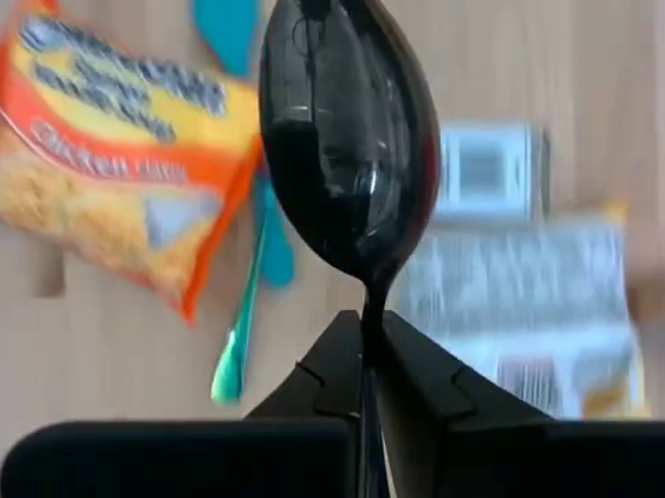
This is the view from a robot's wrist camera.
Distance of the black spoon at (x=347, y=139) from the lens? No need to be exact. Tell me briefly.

The black spoon at (x=347, y=139) sits about 81 millimetres away.

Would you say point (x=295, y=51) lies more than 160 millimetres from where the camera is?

No

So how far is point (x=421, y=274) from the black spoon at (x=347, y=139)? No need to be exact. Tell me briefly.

Roughly 142 millimetres in a straight line.

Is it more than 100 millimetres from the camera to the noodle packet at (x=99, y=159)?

Yes

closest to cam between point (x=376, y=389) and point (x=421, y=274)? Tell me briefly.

That would be point (x=376, y=389).

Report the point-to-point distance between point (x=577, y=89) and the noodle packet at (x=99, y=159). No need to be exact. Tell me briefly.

I'd say 252 millimetres.

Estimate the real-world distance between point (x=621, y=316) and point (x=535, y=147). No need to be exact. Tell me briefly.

That's roughly 92 millimetres.

